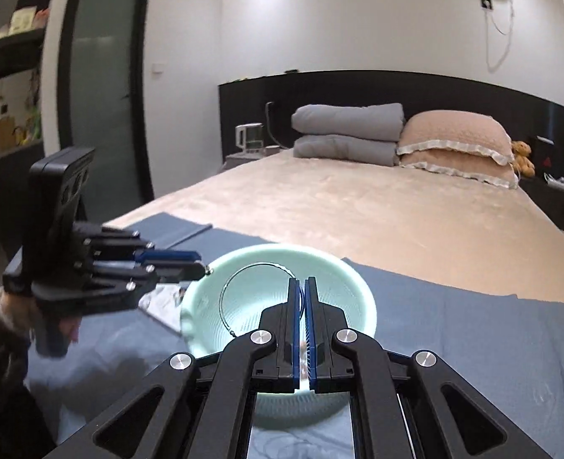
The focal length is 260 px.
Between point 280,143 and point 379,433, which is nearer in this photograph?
point 379,433

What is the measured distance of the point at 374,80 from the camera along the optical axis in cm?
143.3

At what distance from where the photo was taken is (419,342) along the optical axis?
0.909 ft

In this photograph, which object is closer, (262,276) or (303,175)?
(262,276)

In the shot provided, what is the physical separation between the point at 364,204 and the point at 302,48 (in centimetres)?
162.1

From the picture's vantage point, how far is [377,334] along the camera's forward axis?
30.2cm

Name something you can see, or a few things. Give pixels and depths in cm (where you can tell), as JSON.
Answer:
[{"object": "bed", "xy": [380, 203], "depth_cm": 73.3}, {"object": "white packet", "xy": [162, 299], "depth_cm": 37.4}, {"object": "thin wire hoop", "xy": [229, 291]}]

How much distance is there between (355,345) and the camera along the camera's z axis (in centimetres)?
7.4

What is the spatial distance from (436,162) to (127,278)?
1391mm

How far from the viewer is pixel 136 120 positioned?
1.558m

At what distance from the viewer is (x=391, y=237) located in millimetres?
535

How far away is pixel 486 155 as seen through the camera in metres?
0.929

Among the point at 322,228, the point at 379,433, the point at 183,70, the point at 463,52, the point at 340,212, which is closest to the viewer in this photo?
the point at 379,433

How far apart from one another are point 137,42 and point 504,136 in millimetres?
2465

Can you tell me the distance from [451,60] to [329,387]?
6.204ft

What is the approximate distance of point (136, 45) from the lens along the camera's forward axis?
130.2 cm

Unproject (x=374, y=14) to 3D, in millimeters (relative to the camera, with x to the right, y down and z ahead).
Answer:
(630, -1523, 1250)

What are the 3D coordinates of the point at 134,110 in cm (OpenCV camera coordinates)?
(-110.1, -85.5, 151.3)
